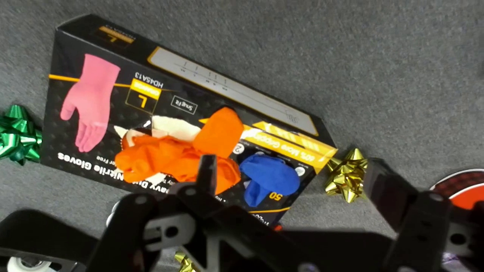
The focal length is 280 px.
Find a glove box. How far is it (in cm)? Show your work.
Location: (181, 104)
Endpoints: (48, 83), (318, 172)
Span in pixels = √((318 - 48)² + (172 - 83)²) = 284 px
Real span ≈ 23.6 cm
Distance = focal length × real span / span in pixels = 280 × 23.6 / 284 = 23.3 cm
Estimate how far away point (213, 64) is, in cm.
26.5
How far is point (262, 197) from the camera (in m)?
0.262
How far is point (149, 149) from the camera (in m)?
0.213
